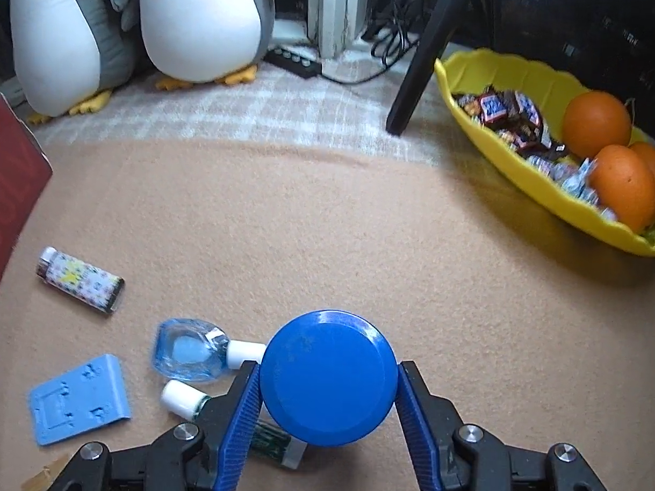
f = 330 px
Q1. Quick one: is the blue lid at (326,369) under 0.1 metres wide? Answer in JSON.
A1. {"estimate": true}

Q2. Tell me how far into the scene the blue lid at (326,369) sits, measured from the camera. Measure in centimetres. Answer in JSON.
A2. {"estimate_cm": 11.1}

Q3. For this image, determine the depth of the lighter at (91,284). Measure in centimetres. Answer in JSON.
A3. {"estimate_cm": 16.2}

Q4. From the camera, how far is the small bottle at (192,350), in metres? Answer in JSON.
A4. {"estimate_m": 0.148}

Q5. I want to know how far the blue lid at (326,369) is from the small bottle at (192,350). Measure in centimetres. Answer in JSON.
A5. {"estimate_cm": 7.5}

